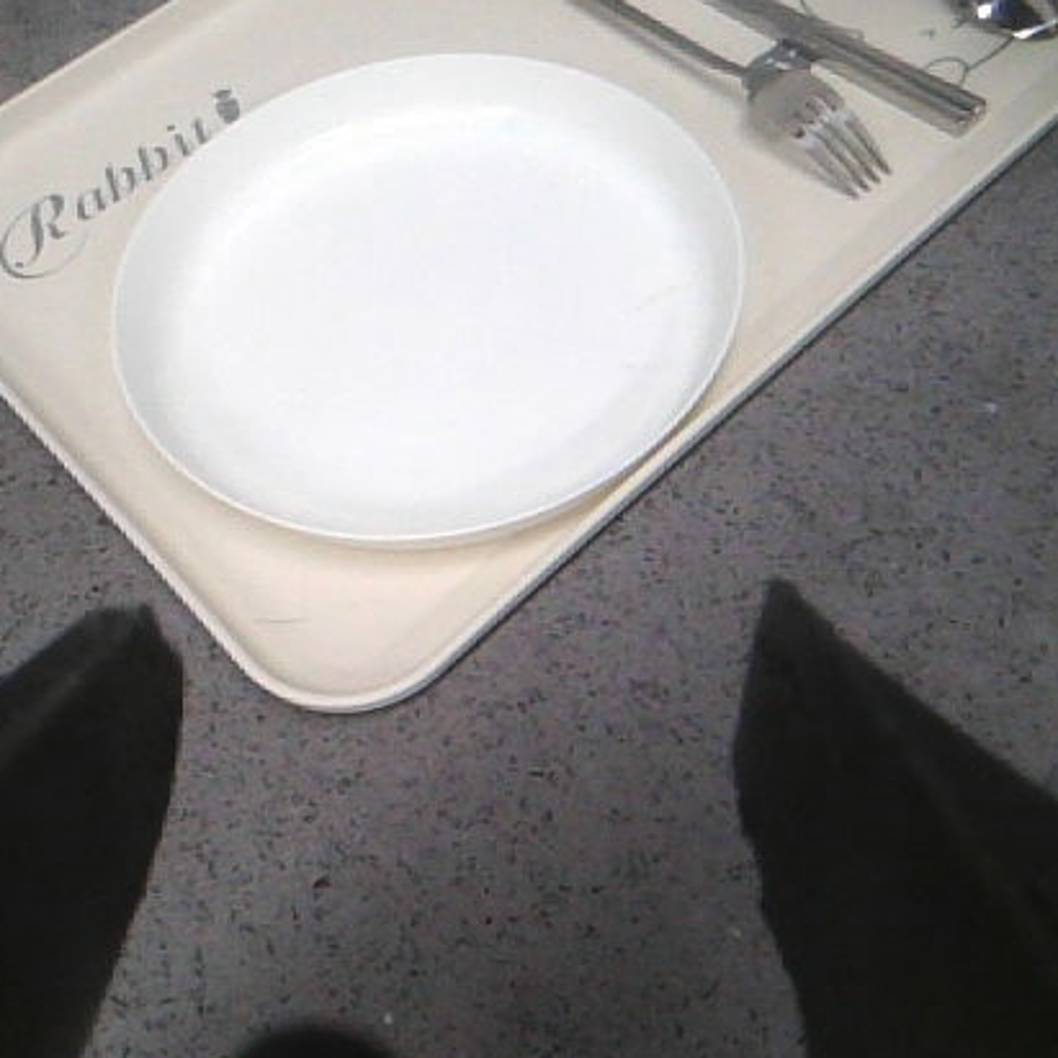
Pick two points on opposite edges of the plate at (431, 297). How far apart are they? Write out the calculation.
Physical size: about 18.0 cm
Opposite edges: (117, 299), (740, 299)
Size in the image = 740 - 117 = 623 px
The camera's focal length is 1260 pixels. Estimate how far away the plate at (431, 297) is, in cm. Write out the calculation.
Distance from the camera = focal length * physical size / size in the image = 1260 * 18.0 / 623 = 36.4 cm
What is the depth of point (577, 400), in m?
0.351
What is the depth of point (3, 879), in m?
0.085
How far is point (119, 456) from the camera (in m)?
0.362
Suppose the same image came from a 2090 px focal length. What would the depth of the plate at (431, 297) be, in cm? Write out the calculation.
Distance from the camera = focal length * physical size / size in the image = 2090 * 18.0 / 623 = 60.4 cm
